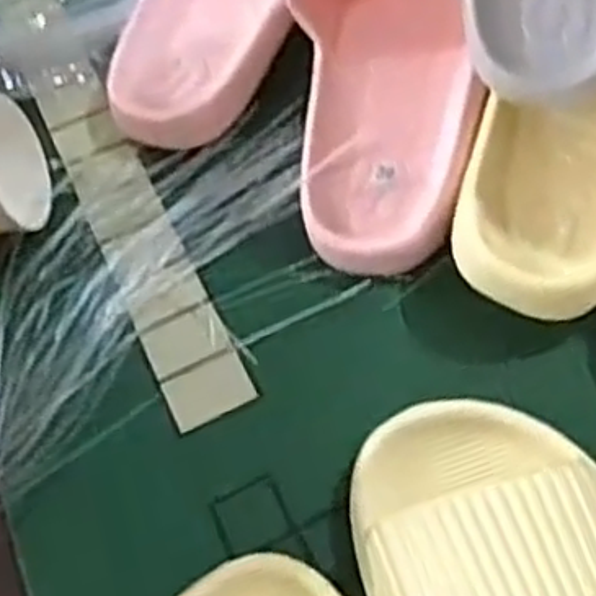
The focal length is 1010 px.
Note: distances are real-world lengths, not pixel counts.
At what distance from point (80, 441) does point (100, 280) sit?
3.44 inches

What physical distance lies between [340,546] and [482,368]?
4.08 inches

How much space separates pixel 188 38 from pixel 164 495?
0.887 feet

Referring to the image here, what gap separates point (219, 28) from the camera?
23.28 inches

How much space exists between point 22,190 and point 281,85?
151 mm

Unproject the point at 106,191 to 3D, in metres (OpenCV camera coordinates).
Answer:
(-0.103, -0.058, 0.558)

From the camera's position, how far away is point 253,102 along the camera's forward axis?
1.873ft

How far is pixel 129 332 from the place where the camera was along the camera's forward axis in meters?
0.510

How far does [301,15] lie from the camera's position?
20.75 inches

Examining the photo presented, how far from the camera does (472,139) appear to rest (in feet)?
1.610

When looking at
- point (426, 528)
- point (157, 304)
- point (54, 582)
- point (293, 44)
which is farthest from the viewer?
point (293, 44)

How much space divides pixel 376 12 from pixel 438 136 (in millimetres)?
82

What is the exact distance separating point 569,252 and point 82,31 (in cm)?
34.5

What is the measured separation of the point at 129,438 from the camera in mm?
479

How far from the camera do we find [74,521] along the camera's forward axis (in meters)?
0.463

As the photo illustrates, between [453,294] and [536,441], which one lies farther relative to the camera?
[453,294]

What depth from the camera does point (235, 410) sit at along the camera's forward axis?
482mm

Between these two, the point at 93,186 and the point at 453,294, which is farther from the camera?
the point at 93,186

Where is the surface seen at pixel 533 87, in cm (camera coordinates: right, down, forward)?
(11.0, -9.8, 46.0)

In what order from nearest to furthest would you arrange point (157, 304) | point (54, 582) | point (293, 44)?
point (54, 582)
point (157, 304)
point (293, 44)

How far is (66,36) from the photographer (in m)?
0.631

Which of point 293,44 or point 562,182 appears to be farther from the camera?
point 293,44

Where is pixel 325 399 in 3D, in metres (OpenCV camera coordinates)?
(0.013, 0.046, 0.476)
